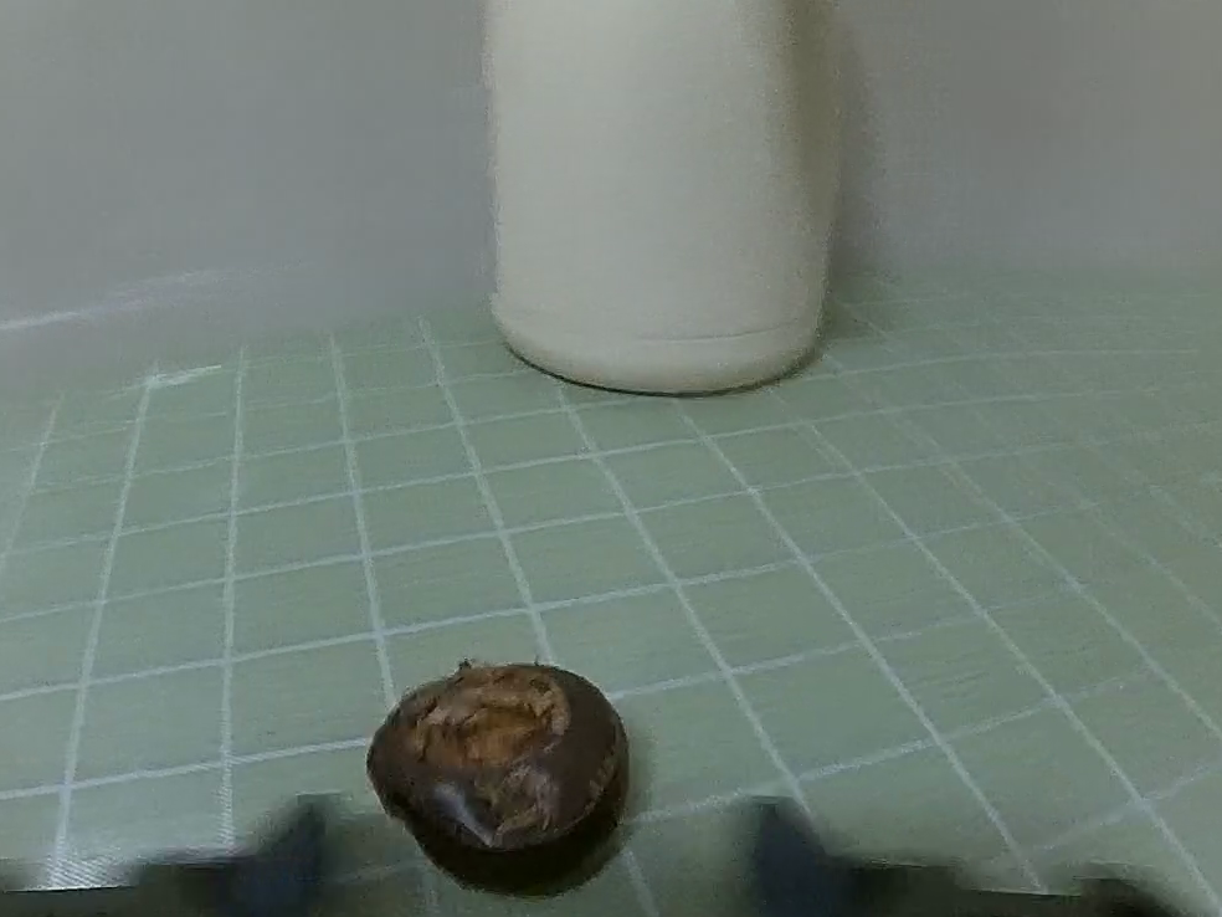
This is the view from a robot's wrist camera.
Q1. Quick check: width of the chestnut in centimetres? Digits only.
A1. 4.2

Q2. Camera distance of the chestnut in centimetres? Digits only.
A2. 14.4

